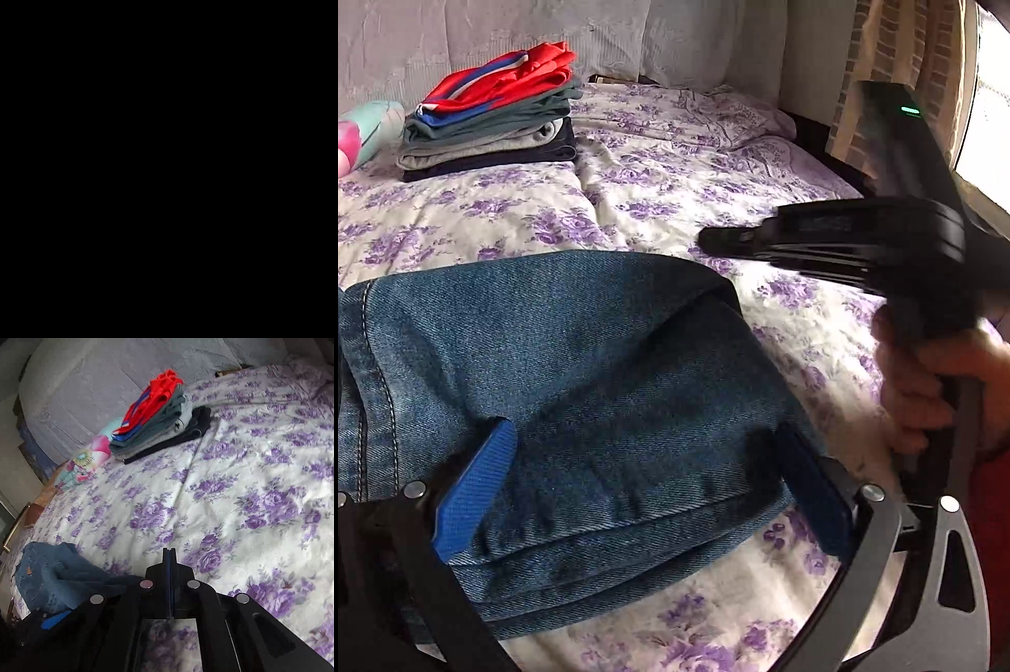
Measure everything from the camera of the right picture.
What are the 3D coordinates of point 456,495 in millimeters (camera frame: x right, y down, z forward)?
(-55, 42, 60)

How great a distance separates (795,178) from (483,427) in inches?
26.59

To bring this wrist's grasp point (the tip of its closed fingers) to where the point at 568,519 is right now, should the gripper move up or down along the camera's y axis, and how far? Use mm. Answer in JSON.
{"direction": "down", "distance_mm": 22}

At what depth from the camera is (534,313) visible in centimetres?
11.3

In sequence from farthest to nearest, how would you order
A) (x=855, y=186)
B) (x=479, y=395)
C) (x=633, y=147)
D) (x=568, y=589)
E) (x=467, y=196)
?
(x=855, y=186)
(x=633, y=147)
(x=467, y=196)
(x=479, y=395)
(x=568, y=589)

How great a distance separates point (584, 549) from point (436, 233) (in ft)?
0.835

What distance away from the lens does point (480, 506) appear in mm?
71

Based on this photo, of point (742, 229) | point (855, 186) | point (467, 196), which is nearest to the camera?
point (742, 229)

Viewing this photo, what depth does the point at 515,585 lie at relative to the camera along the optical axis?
0.217 ft

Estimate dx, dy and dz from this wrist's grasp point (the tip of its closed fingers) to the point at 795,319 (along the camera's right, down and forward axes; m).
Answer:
(0.098, -0.048, 0.080)

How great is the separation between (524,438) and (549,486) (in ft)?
0.072

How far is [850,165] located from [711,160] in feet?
1.089

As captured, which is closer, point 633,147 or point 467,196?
point 467,196

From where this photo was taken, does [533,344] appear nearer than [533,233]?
Yes

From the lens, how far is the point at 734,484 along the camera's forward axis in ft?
0.332

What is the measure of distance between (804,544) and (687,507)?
0.198 ft

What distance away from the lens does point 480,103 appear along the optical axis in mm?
268

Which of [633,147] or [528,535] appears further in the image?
[633,147]

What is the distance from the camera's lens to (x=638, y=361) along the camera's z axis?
127 millimetres

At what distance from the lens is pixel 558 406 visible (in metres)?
0.112

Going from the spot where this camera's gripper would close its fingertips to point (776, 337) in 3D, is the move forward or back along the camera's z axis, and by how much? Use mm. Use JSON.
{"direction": "forward", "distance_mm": 62}

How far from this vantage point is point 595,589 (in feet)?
0.243

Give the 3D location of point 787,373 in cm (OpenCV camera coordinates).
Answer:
(6.4, 2.1, 17.0)

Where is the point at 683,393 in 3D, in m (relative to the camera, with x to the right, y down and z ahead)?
(0.004, 0.022, 0.119)

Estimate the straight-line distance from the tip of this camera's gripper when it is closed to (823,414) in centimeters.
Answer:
9.6

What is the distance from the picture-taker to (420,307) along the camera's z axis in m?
0.093

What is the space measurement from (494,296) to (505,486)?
0.232 feet
